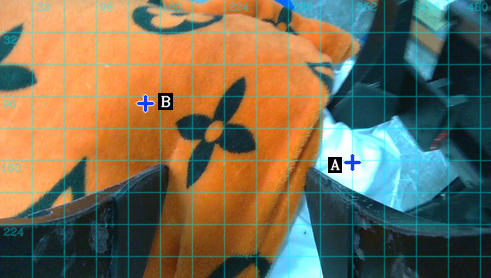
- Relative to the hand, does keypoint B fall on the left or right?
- left
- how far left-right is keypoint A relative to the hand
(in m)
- right: 0.076 m
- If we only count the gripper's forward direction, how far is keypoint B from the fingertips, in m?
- 0.025 m
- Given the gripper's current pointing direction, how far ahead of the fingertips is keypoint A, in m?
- 0.010 m
